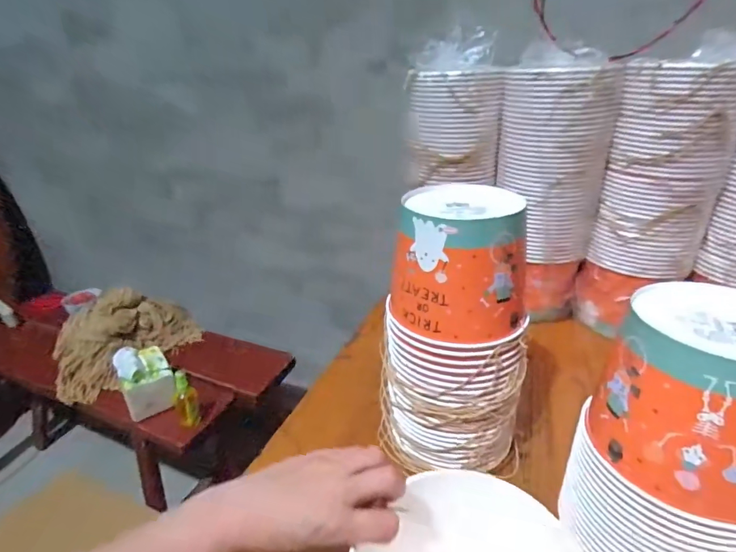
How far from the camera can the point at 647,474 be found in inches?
13.63

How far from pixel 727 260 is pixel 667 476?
1.651ft

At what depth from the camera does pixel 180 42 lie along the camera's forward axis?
2.637 feet

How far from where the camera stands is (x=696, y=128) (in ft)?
1.90

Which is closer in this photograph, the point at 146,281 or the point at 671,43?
the point at 671,43

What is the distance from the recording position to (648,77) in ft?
1.98

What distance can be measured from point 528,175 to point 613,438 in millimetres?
462

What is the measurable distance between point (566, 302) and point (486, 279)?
1.511ft

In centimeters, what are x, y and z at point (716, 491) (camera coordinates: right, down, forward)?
(26.1, 16.1, 32.0)

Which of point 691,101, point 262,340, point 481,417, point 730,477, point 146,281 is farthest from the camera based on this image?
point 262,340

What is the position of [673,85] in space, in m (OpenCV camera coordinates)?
(0.420, -0.261, 0.586)

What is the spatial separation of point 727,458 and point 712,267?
504 mm

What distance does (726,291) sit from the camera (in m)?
0.39

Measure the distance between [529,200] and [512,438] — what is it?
0.39 metres

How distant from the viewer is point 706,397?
305 mm

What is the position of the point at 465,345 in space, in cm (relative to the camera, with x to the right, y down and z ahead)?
(10.1, 7.2, 44.4)

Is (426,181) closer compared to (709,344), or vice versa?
(709,344)

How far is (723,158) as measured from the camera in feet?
2.12

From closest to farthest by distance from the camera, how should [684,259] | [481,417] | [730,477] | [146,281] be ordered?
1. [730,477]
2. [481,417]
3. [684,259]
4. [146,281]

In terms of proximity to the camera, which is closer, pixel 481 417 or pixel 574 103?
pixel 481 417

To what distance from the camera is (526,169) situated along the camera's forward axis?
2.338 feet

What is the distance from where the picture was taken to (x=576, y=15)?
781 millimetres

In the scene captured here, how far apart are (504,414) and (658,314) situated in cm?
20.6
